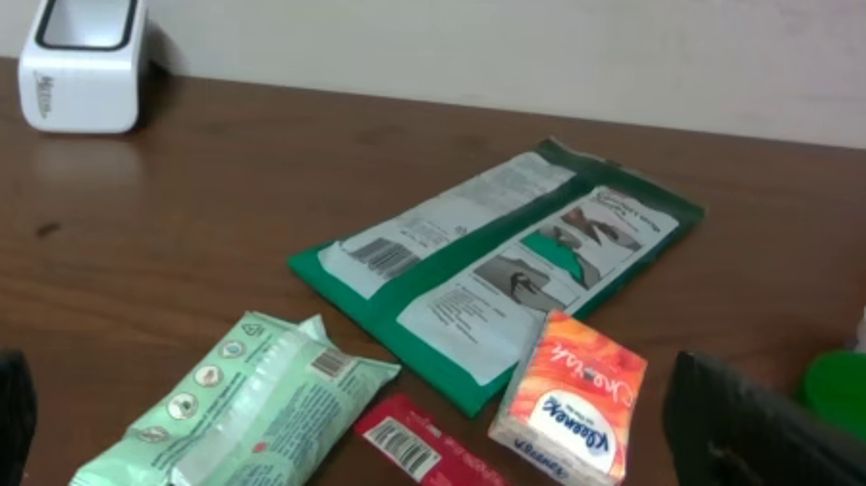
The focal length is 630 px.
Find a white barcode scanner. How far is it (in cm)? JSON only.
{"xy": [83, 54], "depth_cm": 48.1}
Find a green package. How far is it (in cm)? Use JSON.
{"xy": [529, 242], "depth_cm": 39.8}
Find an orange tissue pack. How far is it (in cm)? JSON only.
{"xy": [568, 404], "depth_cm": 26.8}
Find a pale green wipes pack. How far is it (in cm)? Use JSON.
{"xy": [207, 467], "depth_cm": 24.1}
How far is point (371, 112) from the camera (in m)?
0.589
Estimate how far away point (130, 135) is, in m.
0.509
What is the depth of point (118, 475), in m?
0.237
